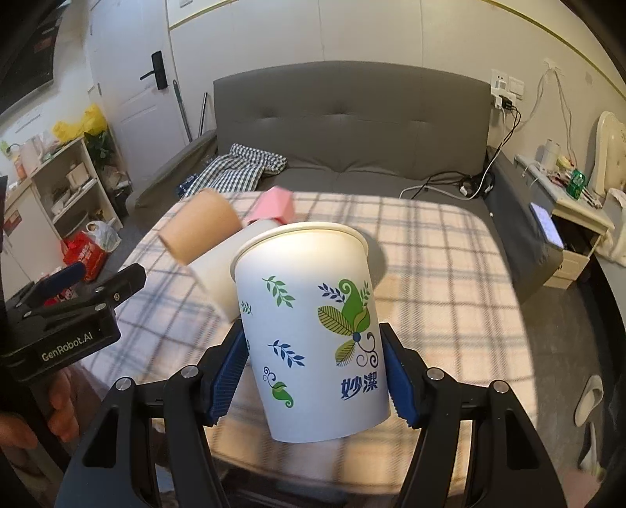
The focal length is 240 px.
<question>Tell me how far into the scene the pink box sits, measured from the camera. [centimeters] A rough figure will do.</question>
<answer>28 centimetres</answer>
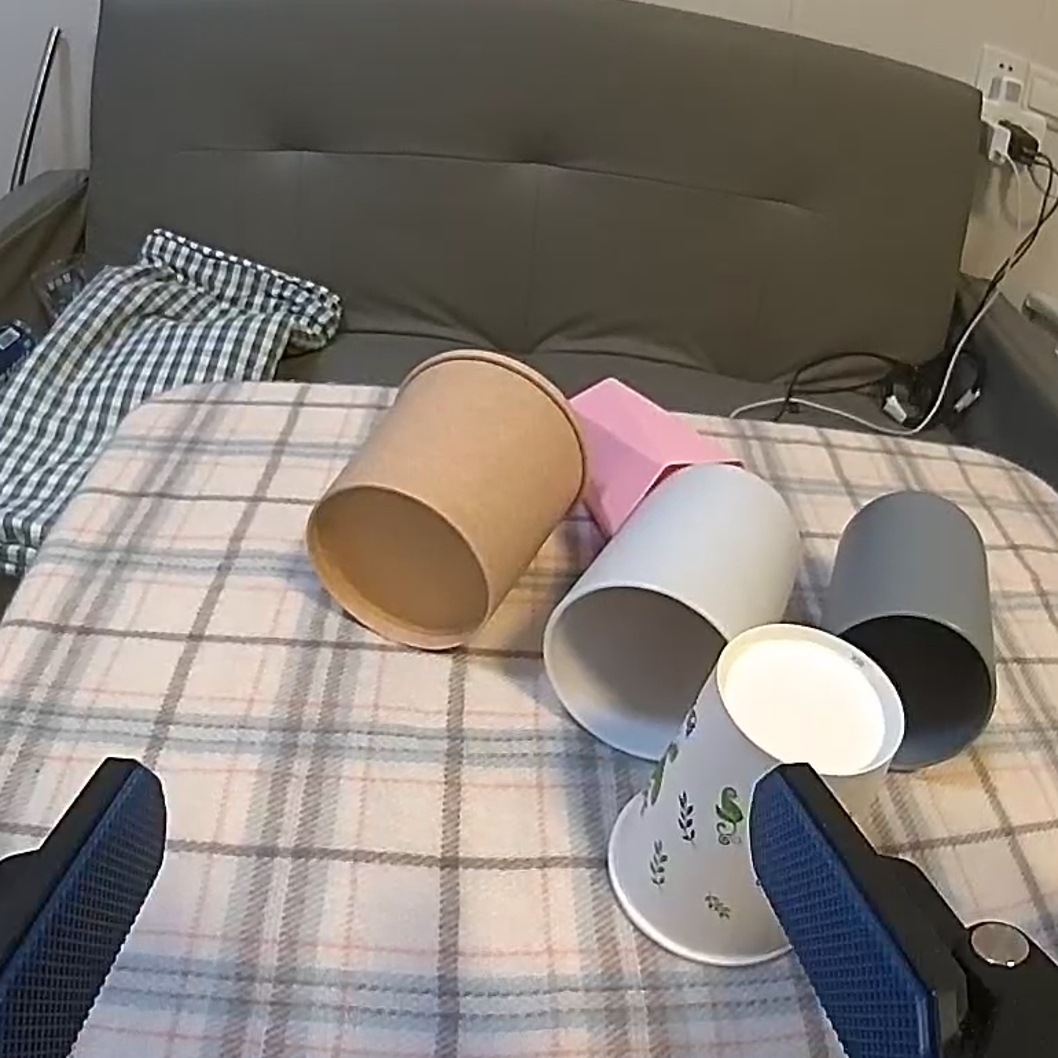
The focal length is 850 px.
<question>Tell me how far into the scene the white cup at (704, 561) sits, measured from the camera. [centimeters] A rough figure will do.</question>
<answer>26 centimetres</answer>
